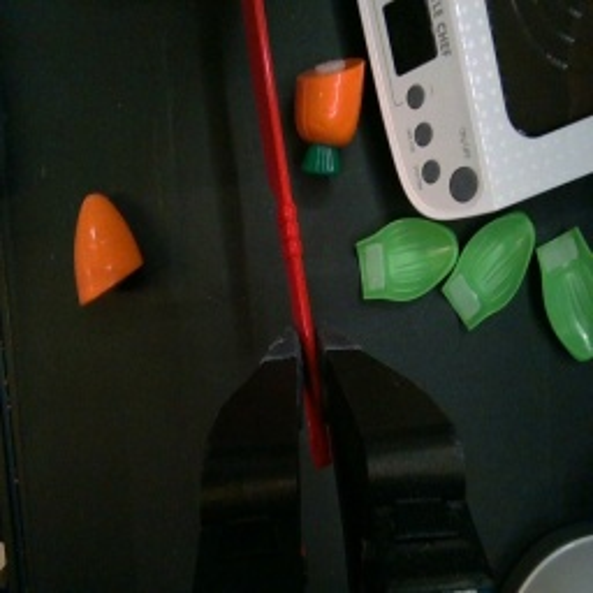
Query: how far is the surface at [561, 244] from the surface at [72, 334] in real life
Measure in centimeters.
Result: 26.4 centimeters
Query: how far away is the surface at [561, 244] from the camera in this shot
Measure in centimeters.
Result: 19.3 centimeters
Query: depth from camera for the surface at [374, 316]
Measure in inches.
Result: 7.8 inches
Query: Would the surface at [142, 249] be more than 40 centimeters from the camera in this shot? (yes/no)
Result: No
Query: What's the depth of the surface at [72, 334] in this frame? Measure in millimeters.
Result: 193 millimeters
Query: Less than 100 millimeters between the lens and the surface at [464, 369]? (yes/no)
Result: No
